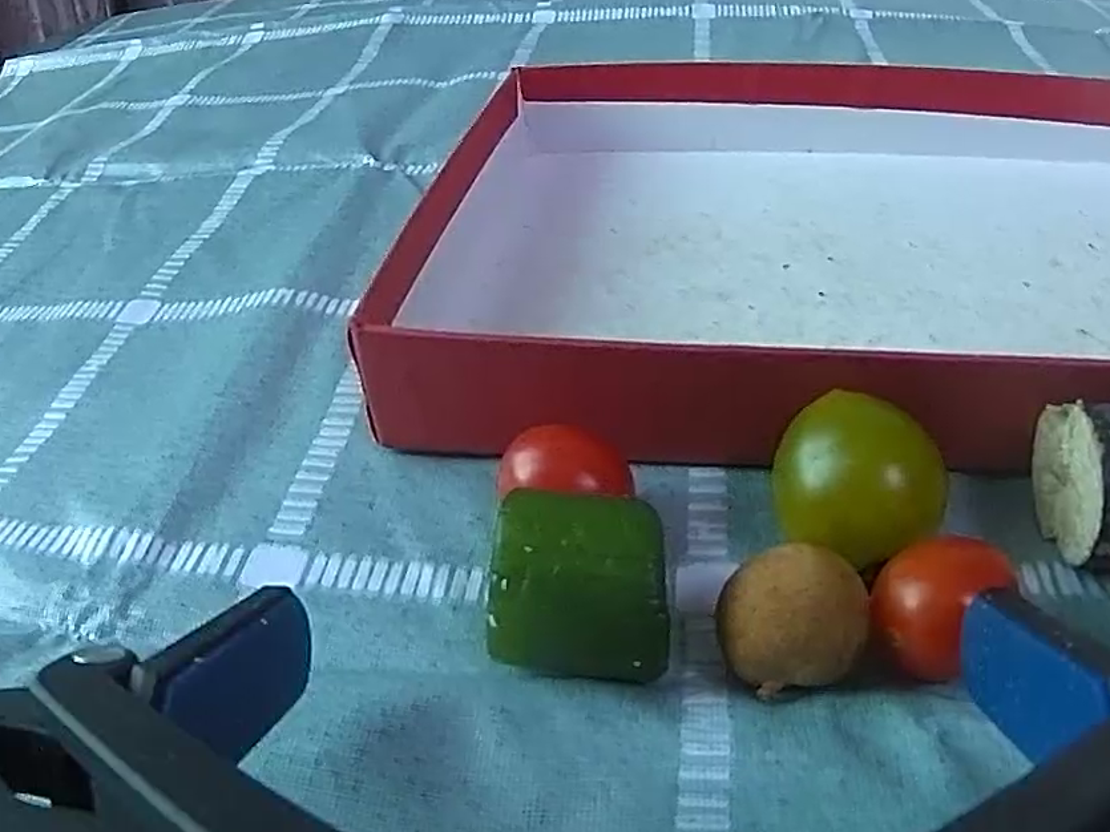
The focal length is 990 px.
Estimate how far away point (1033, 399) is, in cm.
19.8
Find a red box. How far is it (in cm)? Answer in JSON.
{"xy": [640, 254], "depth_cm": 30.3}
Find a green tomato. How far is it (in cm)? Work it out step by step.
Pixel: (854, 476)
Endpoints: (778, 445), (943, 515)
Span in the image = sqrt((943 - 778)^2 + (515 - 445)^2) = 179 px
Real span ≈ 3.5 cm
Depth = focal length * real span / span in the image = 990 * 3.5 / 179 = 19.4 cm
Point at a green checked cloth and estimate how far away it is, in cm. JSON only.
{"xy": [27, 392], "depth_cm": 25.2}
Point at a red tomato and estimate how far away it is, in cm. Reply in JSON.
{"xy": [928, 584], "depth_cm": 16.2}
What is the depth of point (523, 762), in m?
0.15
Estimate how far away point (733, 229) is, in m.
0.32
